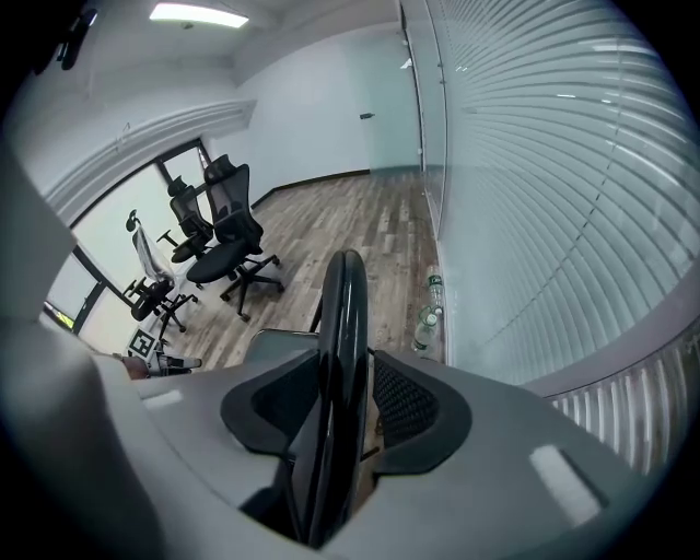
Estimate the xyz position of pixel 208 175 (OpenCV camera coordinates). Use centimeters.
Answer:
(-113.1, -78.8, 95.2)

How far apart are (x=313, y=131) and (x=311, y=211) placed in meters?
1.509

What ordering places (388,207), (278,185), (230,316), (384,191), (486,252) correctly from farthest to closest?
(278,185), (384,191), (388,207), (230,316), (486,252)

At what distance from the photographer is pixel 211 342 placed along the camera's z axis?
1003mm

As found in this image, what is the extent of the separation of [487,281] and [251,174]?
3726mm

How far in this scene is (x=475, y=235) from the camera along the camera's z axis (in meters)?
0.501

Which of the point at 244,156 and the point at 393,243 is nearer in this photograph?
the point at 393,243

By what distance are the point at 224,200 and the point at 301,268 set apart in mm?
852

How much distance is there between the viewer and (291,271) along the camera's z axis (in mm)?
1369

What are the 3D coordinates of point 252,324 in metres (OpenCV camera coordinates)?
(-0.714, 0.368, 1.072)

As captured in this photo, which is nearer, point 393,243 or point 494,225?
point 494,225

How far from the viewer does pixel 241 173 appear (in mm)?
1008

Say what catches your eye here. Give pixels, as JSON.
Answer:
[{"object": "window blinds", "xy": [547, 198]}]

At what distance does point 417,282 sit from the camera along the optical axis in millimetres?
1024

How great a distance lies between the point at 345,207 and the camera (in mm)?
1940

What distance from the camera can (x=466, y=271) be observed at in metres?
0.596

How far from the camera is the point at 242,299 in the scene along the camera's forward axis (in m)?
1.104

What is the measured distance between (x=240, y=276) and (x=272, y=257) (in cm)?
33.5
